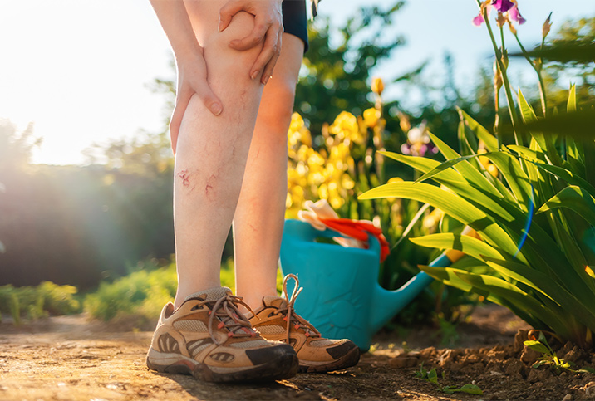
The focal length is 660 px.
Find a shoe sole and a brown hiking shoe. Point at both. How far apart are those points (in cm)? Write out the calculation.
Shoe sole: at (209, 375), depth ≈ 107.5 cm
Brown hiking shoe: at (216, 342), depth ≈ 111.0 cm
Offset across the image ≈ 4.7 cm
Depth offset = 111.0 - 107.5 = 3.5 cm
Total distance = sqrt(offset across the image^2 + depth offset^2) = sqrt(4.7^2 + 3.5^2) = 5.9 cm
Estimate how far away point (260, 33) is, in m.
1.179
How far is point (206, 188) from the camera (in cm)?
114.8
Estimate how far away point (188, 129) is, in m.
1.171
